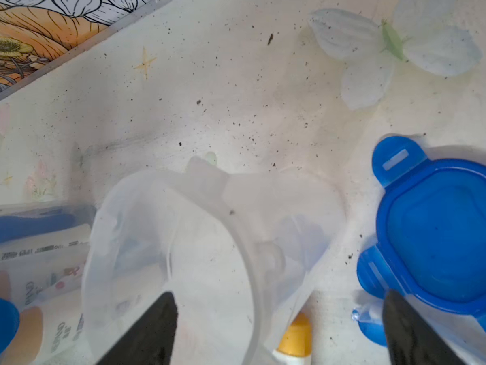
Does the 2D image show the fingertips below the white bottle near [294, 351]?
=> No
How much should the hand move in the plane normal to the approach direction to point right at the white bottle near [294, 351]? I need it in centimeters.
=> Right: 1.1 cm and down: 12.2 cm
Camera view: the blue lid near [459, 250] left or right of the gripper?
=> Right
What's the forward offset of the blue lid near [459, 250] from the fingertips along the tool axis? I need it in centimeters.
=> 6.5 cm
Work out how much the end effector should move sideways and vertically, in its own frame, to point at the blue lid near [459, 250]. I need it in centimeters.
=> Right: 11.3 cm and down: 4.3 cm
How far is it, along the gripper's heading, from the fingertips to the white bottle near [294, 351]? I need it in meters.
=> 0.052 m
